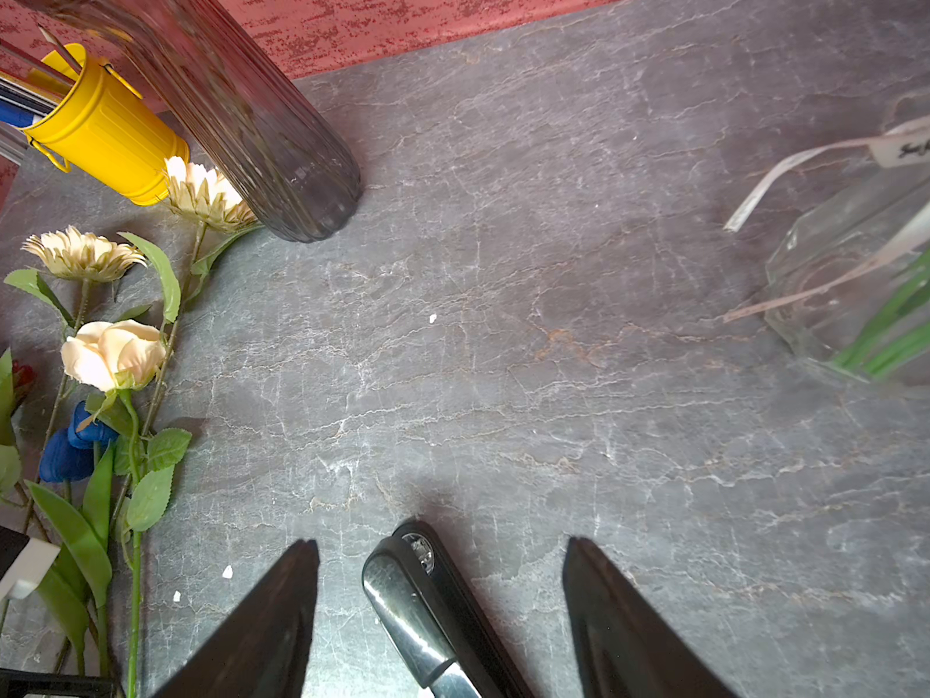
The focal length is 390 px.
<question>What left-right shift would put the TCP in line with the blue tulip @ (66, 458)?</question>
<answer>Left 333 mm.</answer>
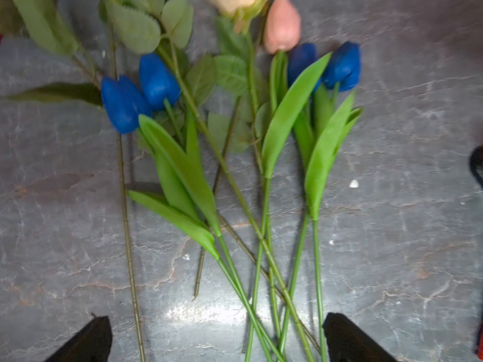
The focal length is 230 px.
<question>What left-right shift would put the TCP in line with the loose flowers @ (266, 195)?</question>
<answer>Right 47 mm.</answer>
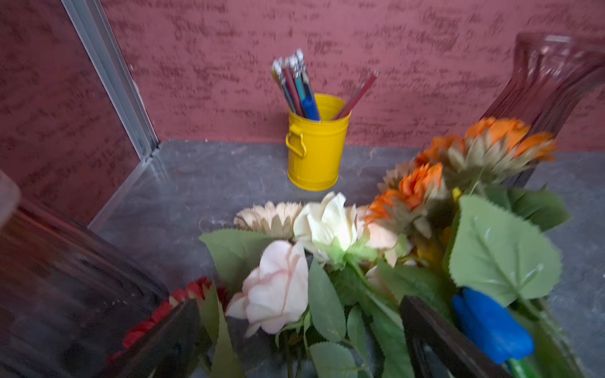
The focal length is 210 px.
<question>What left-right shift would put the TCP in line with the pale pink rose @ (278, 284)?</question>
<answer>Left 16 mm.</answer>
